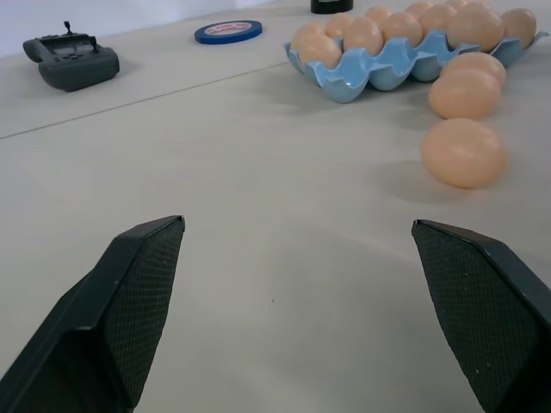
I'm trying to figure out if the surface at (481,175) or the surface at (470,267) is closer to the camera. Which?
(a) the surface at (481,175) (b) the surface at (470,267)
b
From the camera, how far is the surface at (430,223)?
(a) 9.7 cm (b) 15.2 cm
a
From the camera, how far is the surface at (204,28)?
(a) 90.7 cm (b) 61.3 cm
b
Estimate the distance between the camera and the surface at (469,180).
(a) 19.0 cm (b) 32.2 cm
a
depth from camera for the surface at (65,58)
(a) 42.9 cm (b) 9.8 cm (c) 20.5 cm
a
